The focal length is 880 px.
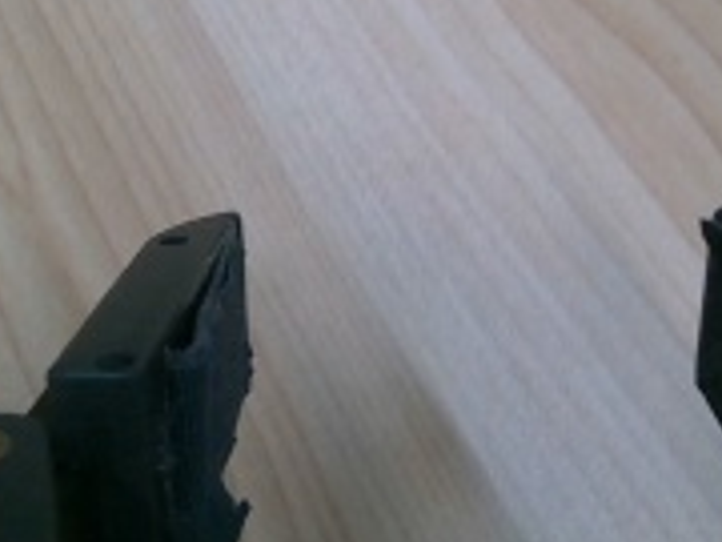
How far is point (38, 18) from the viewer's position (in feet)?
0.469

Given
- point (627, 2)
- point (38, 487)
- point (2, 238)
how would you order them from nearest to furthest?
point (38, 487)
point (2, 238)
point (627, 2)

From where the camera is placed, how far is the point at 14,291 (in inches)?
5.15

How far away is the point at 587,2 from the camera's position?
6.58 inches

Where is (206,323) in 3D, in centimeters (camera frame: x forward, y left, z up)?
(8.1, 1.4, -0.5)

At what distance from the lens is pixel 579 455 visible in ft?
0.464

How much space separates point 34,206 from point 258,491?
0.179 ft

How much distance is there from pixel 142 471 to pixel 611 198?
110 millimetres

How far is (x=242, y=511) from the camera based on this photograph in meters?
0.127

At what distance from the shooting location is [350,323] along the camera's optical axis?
14.0cm

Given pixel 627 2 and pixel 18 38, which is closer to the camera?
pixel 18 38

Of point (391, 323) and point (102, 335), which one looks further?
point (391, 323)

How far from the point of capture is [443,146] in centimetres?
15.2

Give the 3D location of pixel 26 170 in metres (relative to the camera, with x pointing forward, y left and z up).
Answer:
(0.136, 0.051, 0.016)

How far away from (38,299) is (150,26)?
0.162 ft

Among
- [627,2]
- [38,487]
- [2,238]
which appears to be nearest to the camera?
[38,487]

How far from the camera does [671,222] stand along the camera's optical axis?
0.516 feet

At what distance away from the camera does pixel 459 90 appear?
0.511 feet

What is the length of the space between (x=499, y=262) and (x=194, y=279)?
0.247 ft

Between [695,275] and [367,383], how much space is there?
6.4 centimetres

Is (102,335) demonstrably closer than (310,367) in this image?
Yes

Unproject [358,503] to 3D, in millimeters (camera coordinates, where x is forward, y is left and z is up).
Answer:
(133, 0, -34)

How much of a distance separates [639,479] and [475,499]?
29 millimetres
